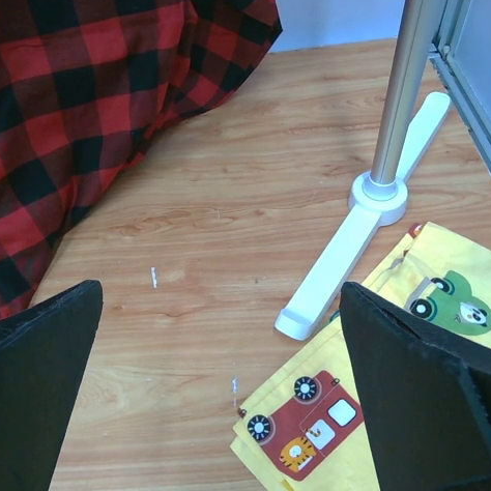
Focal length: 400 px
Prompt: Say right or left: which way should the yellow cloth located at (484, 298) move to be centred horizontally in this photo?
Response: Left

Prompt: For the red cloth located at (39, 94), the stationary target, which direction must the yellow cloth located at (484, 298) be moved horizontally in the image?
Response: Left

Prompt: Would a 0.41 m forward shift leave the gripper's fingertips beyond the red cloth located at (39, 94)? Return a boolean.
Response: True

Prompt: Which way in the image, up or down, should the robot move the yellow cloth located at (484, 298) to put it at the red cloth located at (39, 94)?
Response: Up

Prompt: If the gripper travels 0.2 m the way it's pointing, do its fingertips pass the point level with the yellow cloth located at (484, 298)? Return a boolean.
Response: True

